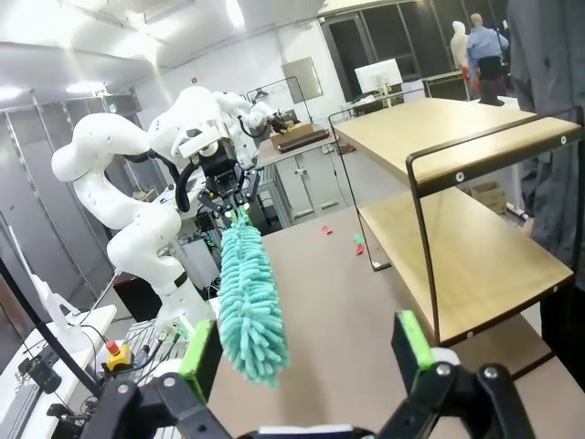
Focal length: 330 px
Depth reading at the rack located at (x=458, y=210)?
52.9 centimeters

The spot at (x=292, y=266) and the spot at (x=101, y=107): which is further from the camera?
the spot at (x=101, y=107)

Which one is farther, camera-wise: the spot at (x=395, y=112) or the spot at (x=345, y=210)?
the spot at (x=345, y=210)

